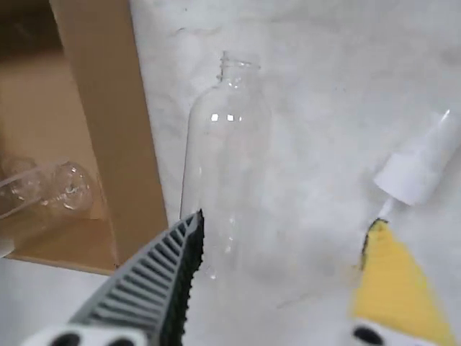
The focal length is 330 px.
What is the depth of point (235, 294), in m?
0.21
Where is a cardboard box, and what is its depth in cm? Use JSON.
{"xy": [61, 113], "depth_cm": 21.0}
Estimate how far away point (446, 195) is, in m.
0.15
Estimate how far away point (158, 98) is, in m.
0.19
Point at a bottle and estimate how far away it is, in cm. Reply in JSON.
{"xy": [229, 119], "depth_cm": 17.6}
